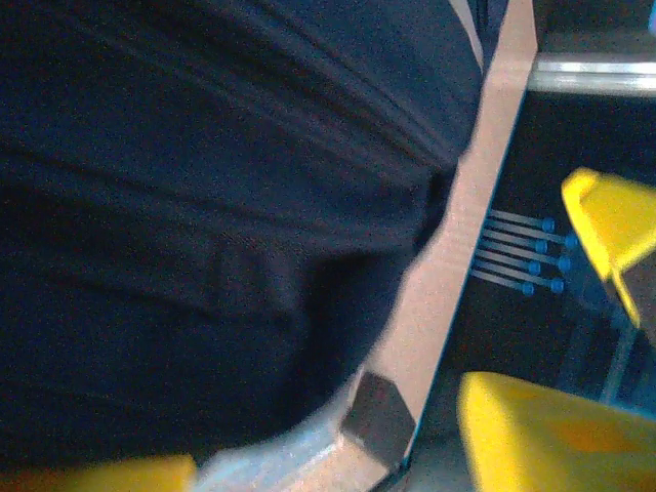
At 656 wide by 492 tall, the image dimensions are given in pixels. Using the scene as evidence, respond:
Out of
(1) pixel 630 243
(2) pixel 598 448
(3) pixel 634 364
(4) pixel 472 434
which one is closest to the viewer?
(2) pixel 598 448

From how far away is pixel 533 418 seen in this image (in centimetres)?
6.8

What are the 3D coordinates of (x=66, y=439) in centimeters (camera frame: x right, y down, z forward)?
(-4.4, 3.2, 6.6)

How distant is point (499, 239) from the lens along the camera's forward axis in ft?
2.272

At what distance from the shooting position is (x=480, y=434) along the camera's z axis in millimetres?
82

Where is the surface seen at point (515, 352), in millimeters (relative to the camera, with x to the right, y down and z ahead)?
(311, 177, 659)

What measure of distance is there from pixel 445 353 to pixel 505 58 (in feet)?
1.576

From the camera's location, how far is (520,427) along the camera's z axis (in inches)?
2.55

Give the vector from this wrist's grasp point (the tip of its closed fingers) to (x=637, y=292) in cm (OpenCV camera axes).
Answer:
(12.3, -1.5, 6.6)

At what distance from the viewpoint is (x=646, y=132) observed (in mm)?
604

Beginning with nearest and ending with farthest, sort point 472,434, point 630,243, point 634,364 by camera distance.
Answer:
point 472,434, point 630,243, point 634,364

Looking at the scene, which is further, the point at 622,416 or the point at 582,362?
the point at 582,362

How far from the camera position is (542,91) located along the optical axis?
0.684 metres

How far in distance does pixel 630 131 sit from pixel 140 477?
2.547 ft

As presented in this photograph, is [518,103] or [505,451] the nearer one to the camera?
[505,451]

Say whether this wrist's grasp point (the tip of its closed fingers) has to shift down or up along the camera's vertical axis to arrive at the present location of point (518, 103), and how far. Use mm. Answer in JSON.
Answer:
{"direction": "up", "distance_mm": 267}

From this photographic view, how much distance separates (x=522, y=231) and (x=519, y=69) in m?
0.258

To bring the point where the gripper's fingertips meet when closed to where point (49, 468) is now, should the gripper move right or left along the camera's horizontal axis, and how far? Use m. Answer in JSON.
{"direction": "left", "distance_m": 0.042}

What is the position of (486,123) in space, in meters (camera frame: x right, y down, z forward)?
(0.210, -0.162, 0.526)

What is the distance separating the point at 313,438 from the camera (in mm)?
345

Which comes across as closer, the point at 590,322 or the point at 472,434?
the point at 472,434

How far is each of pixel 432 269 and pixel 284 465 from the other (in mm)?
282

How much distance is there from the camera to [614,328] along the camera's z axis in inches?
23.44

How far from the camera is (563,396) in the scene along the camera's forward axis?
0.076 metres

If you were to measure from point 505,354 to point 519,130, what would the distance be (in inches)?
15.19

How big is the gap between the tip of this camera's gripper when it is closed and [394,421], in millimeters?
394

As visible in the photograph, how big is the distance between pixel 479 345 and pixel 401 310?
0.322 meters
